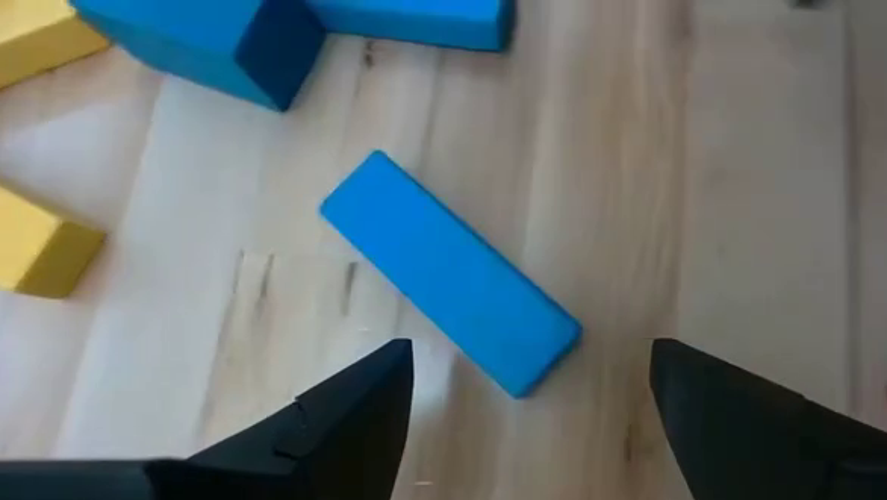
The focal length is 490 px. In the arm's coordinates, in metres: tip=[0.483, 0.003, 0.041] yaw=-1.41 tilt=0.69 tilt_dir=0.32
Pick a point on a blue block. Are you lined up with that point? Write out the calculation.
Blue block: at (509, 326)
Spot straight below the gripper: (536, 371)
Offset right in the picture ≈ -0.006 m
Offset up in the picture ≈ 0.011 m
Picture right, in the arm's axes = (cos(yaw), sin(yaw)) = (cos(-1.41), sin(-1.41)) = (0.160, -0.987)
Picture up, in the arm's axes = (-sin(yaw), cos(yaw)) = (0.987, 0.160)
Move = offset right × picture right + offset up × picture up = -0.006 × (0.160, -0.987) + 0.011 × (0.987, 0.160) = (0.010, 0.008) m
New position = tip + move = (0.483, 0.003) + (0.010, 0.008) = (0.493, 0.011) m
Distance to move = √(0.010² + 0.008²) = 0.013 m
Lined up (within 0.02 m)? 0.013 < 0.02, so yes
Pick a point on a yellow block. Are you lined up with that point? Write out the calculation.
Yellow block: at (49, 244)
Spot straight below the gripper: (536, 371)
Offset right in the picture ≈ -0.142 m
Offset up in the picture ≈ 0.038 m
Picture right, in the arm's axes = (cos(yaw), sin(yaw)) = (cos(-1.41), sin(-1.41)) = (0.160, -0.987)
Picture up, in the arm's axes = (-sin(yaw), cos(yaw)) = (0.987, 0.160)
Move = offset right × picture right + offset up × picture up = -0.142 × (0.160, -0.987) + 0.038 × (0.987, 0.160) = (0.015, 0.146) m
New position = tip + move = (0.483, 0.003) + (0.015, 0.146) = (0.498, 0.149) m
Distance to move = √(0.015² + 0.146²) = 0.147 m
Lined up (within 0.02 m)? 0.147 ≥ 0.02, so no
